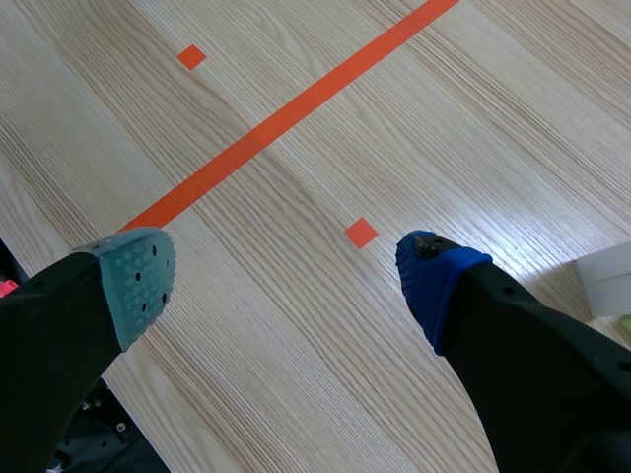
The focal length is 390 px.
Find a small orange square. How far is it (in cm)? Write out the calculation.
Location: (360, 232)
Endpoints: (351, 242), (369, 225)
Span in the image = √((369 - 351)² + (242 - 225)²) = 25 px
Physical span ≈ 2.0 cm
Distance from the camera = focal length × physical span / span in the image = 390 × 2.0 / 25 = 31.2 cm
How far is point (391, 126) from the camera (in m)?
0.33
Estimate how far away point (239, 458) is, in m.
0.26
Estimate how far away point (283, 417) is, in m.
0.27
